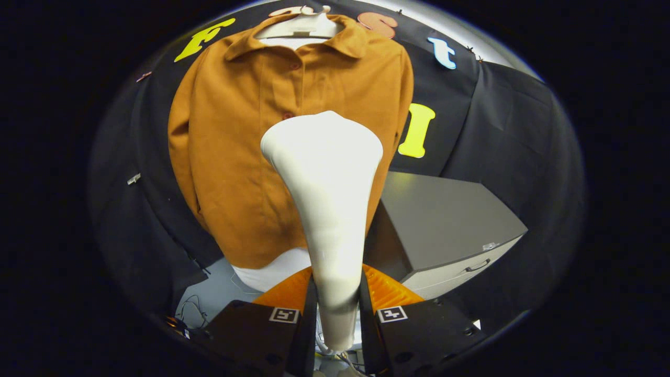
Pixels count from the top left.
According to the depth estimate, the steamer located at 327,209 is 10.7 cm from the camera.
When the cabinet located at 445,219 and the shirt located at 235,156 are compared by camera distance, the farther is the cabinet.
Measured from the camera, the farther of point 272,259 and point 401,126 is point 272,259.
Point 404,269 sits 22.8 cm from the camera.
